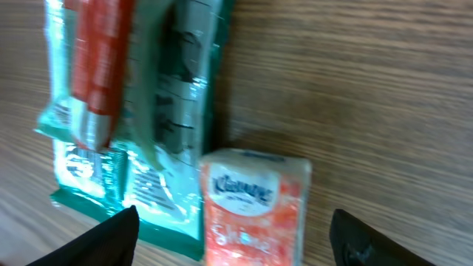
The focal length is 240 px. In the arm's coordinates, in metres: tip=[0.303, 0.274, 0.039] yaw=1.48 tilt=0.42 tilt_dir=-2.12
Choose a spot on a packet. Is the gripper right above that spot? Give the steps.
Packet: pixel (255, 182)
Spot straight below the gripper: (250, 196)
Error right in the picture ≈ 0.002 m
Error up in the picture ≈ 0.007 m
Picture right, in the arm's axes = (cos(yaw), sin(yaw)) = (cos(1.48), sin(1.48)) = (0.091, 0.996)
Picture up, in the arm's axes = (-sin(yaw), cos(yaw)) = (-0.996, 0.091)
Move = error right × picture right + error up × picture up = 0.002 × (0.091, 0.996) + 0.007 × (-0.996, 0.091) = (-0.007, 0.003) m
New position = tip + move = (0.303, 0.274) + (-0.007, 0.003) = (0.296, 0.277) m
Distance to move = √((-0.007)² + 0.003²) = 0.008 m
Lined up (within 0.02 m)? 0.008 < 0.02, so yes
